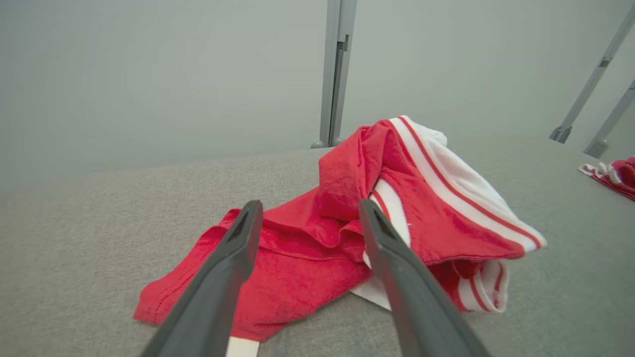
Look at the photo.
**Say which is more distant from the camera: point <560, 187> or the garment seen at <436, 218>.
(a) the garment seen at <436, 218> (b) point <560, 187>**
b

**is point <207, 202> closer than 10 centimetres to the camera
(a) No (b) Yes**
a

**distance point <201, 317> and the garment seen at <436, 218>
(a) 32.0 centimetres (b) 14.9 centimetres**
b

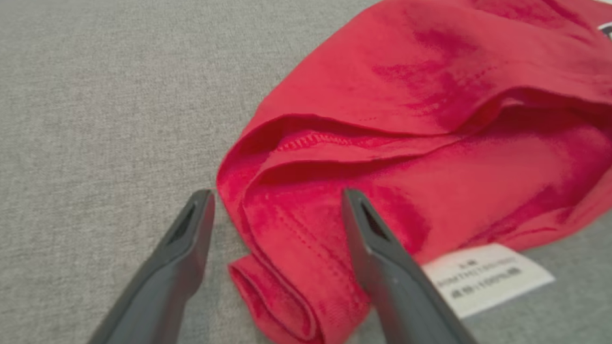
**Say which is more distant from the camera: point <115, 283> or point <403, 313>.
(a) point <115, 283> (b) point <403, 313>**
a

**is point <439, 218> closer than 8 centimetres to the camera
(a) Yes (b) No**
b

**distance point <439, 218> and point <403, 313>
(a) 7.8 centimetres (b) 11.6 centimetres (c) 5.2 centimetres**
c

